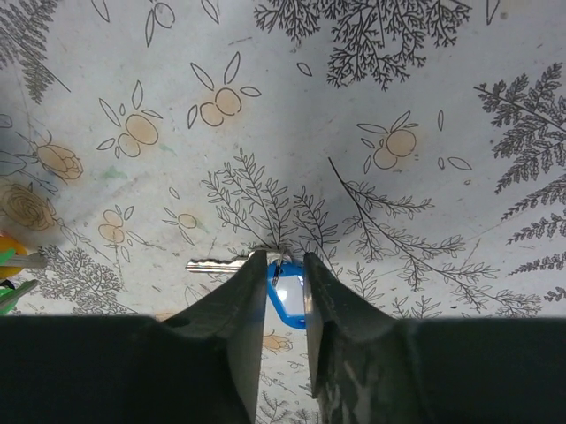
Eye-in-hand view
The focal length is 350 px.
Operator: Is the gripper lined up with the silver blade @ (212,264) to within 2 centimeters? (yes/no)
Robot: no
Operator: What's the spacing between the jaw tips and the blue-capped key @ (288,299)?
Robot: roughly 2.8 centimeters
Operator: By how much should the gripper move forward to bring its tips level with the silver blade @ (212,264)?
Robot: roughly 0.6 centimeters
